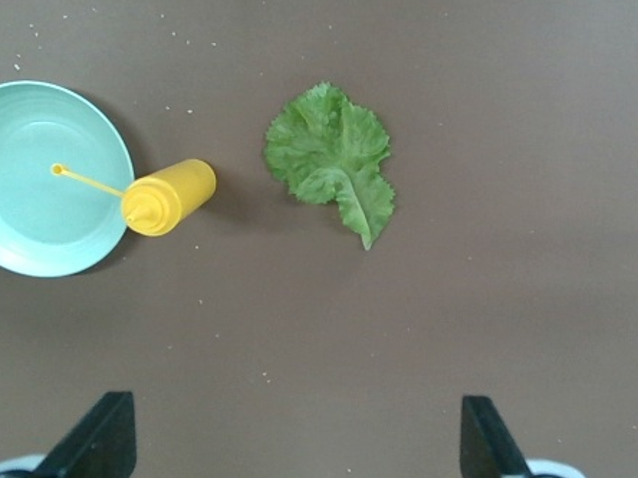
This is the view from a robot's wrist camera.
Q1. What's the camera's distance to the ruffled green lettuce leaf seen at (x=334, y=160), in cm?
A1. Around 55.5 cm.

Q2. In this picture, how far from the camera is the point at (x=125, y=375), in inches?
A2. Approximately 25.1 in.

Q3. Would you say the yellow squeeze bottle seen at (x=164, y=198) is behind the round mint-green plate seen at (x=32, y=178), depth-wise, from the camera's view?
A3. No.

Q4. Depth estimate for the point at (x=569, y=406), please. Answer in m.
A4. I'd say 0.620 m.

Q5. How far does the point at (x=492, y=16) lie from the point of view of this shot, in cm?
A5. Around 52.2 cm.

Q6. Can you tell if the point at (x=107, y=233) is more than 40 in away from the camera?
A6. No.

